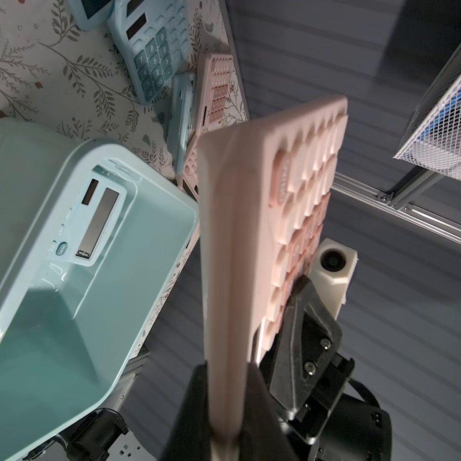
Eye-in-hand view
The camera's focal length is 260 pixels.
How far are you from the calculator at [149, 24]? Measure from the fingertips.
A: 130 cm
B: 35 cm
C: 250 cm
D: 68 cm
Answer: B: 35 cm
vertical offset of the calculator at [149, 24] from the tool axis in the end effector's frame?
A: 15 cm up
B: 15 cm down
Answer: A: 15 cm up
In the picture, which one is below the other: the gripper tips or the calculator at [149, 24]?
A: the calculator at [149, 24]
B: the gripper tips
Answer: B: the gripper tips
